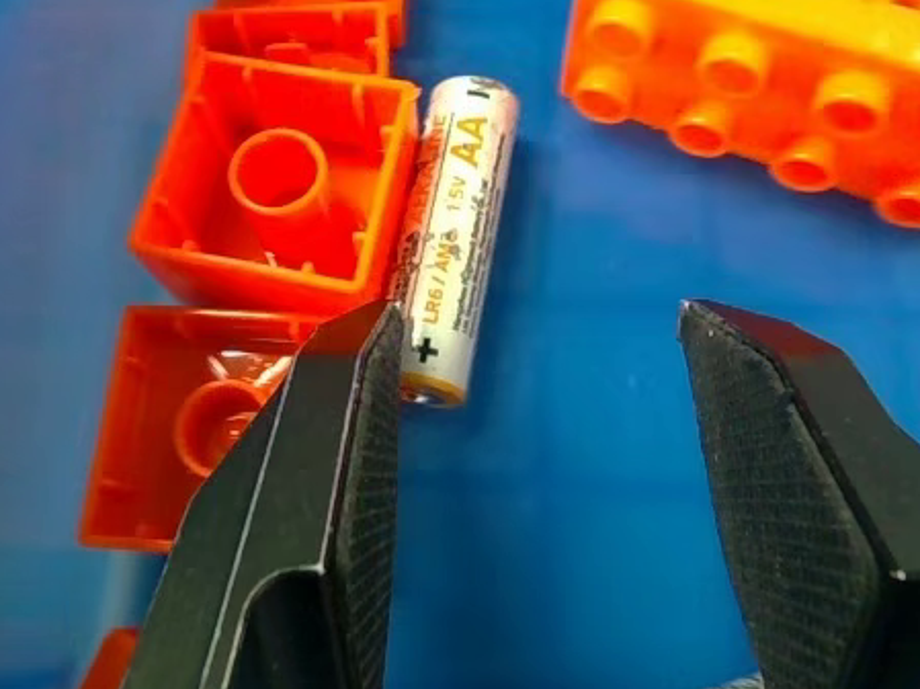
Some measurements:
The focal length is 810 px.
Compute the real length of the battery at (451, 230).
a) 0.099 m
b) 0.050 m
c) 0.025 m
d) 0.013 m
b
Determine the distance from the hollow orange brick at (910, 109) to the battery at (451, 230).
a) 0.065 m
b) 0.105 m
a
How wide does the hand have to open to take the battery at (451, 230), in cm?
1.3 cm
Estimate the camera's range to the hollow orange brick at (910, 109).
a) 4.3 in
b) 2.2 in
a
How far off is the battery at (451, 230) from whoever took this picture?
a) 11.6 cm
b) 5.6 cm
a
